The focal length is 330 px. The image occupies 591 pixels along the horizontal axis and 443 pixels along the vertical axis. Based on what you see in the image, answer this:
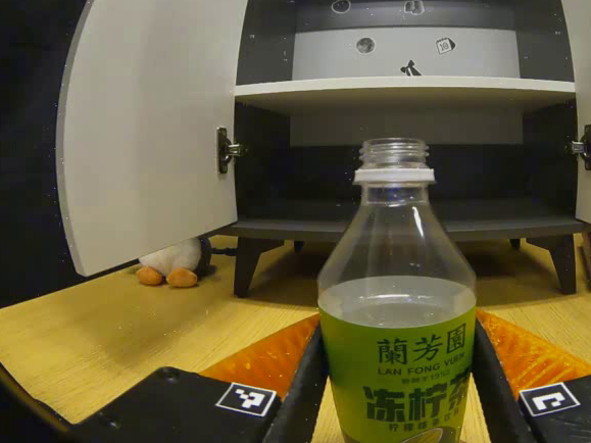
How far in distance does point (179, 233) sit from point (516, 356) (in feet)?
0.996

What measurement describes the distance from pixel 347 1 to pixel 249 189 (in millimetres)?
493

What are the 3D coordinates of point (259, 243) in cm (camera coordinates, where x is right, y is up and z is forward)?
(-4.9, -3.4, 44.0)

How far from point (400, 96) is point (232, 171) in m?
0.250

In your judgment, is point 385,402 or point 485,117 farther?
point 485,117

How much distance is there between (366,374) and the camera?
0.321 ft

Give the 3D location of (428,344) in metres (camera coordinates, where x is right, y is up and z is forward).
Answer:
(0.037, -0.045, 0.089)

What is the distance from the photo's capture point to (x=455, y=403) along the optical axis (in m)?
0.098

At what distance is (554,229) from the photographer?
0.957 ft

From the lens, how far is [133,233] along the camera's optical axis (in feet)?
0.838

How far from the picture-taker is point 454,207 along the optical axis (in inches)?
18.19

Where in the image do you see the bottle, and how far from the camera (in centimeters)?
[396, 329], 9.1 centimeters

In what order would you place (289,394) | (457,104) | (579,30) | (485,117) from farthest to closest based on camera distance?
(485,117) → (457,104) → (579,30) → (289,394)

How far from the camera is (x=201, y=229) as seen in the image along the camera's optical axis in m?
0.356

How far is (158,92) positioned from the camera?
0.859 feet

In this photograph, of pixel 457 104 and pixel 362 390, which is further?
pixel 457 104

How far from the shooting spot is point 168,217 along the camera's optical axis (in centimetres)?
30.1

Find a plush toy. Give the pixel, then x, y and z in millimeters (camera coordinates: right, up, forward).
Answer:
(169, 264), at (-211, -85, 511)

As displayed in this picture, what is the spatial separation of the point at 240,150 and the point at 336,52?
1.191ft
